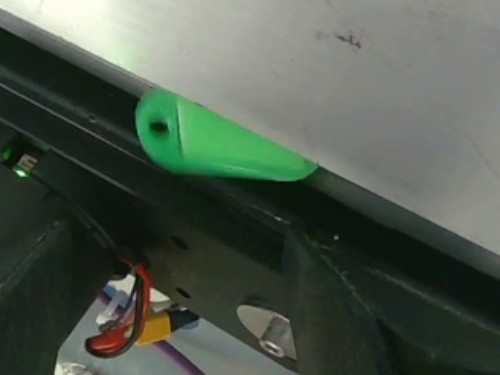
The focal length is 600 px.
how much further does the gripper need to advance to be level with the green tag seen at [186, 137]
0.4 in
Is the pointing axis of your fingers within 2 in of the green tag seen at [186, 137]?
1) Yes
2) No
1) Yes
